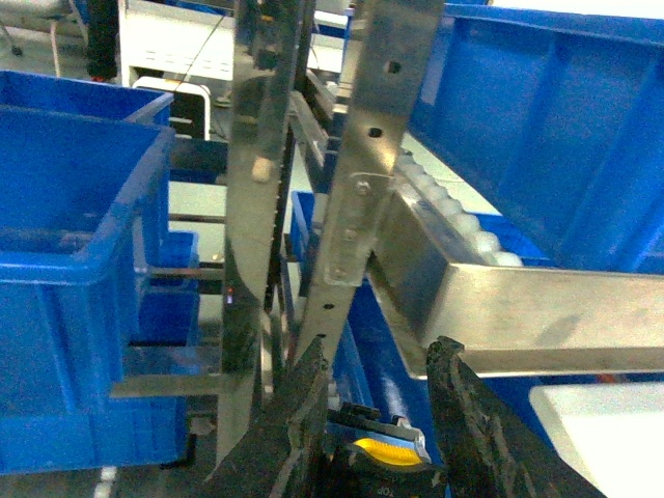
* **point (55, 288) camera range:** 0.286m.
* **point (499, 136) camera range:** 0.431m.
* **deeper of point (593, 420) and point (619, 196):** Point (593, 420).
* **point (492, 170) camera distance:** 0.446m.
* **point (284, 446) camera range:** 0.066m.
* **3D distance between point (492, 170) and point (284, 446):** 0.436m.
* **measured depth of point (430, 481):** 0.088m.
